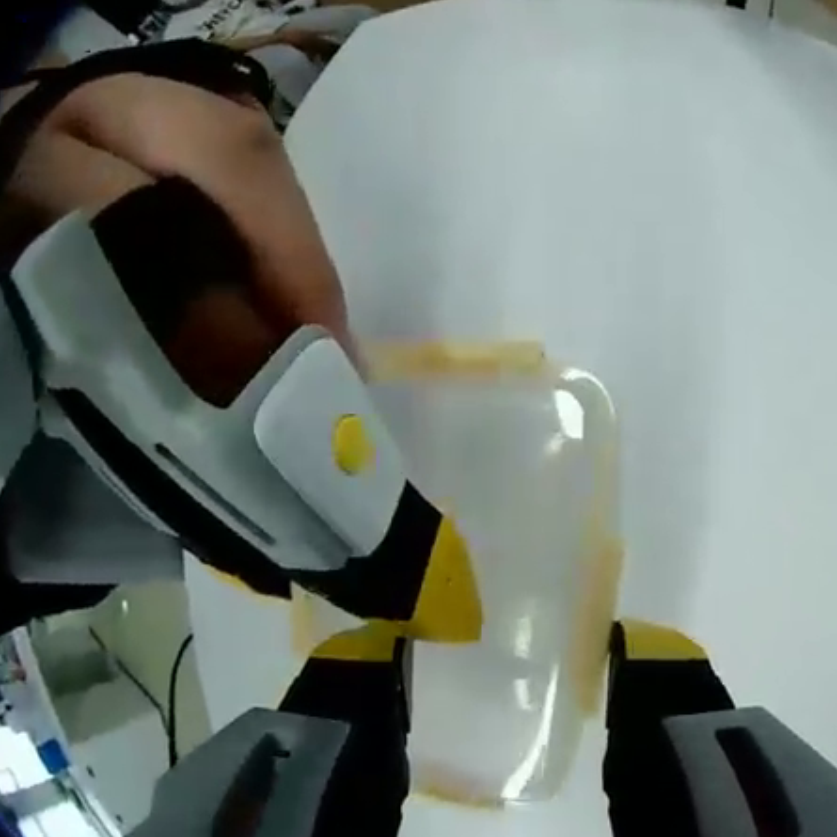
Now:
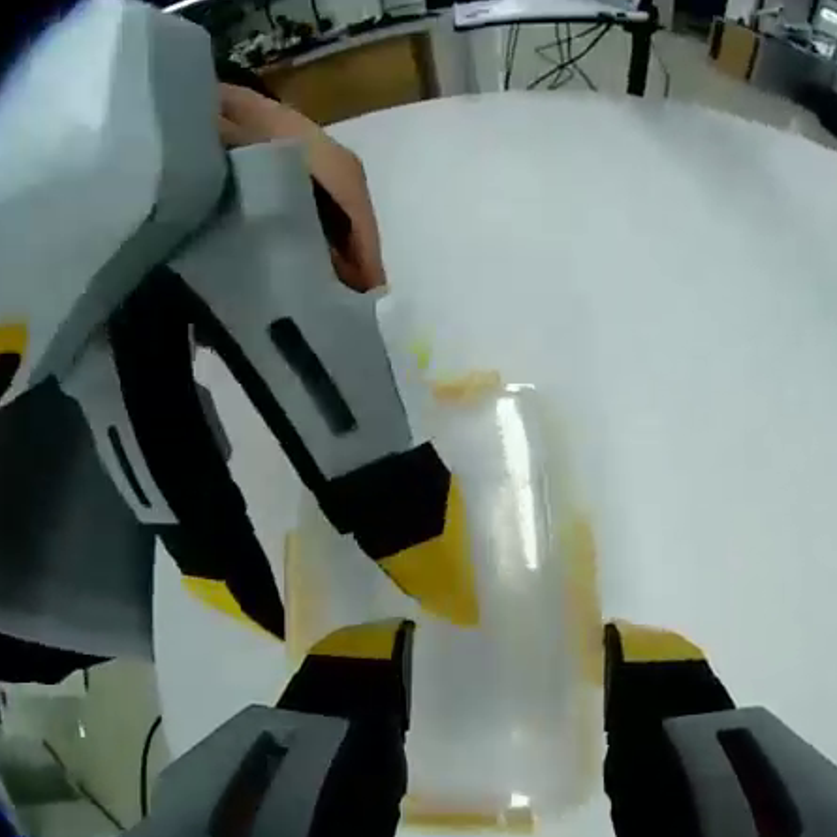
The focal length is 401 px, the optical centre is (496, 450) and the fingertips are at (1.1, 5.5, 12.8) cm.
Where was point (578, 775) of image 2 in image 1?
[583, 757]
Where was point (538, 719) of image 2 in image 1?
[547, 703]
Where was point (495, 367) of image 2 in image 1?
[538, 337]
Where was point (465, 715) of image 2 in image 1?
[474, 697]
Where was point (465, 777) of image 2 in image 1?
[471, 755]
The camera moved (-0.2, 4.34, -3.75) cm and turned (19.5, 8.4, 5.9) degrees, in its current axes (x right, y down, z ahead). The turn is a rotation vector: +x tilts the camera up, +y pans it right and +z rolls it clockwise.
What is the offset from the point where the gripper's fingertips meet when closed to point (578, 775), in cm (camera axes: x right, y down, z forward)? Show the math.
Match in image 1: (583, 757)
Lens distortion: large, but it mostly cancels out here
Without the rotation = (583, 757) rotated by (-19.5, -8.4, -5.9) degrees = (598, 1031)
Disparity in y = 1031 - 775 = 256 px
Pixels from centre = 1031 - 450 = 581 px
Depth = (focal length * move down - pixels from centre * move ahead) / disparity = (401 * 4.34 - 581 * (-3.75)) / 256 = (1740.34 - (-2178.75)) / 256 = 3919.09 / 256 = 15.3 cm
Right of the camera: about 4.2 cm
Down from the camera: about 16.9 cm
From the fingertips = (right, down, depth) - fingertips = (4.2, 16.9, 15.3) - (1.1, 5.5, 12.8) = (3.1, 11.4, 2.5) cm
Is that point where the fingertips would close? no
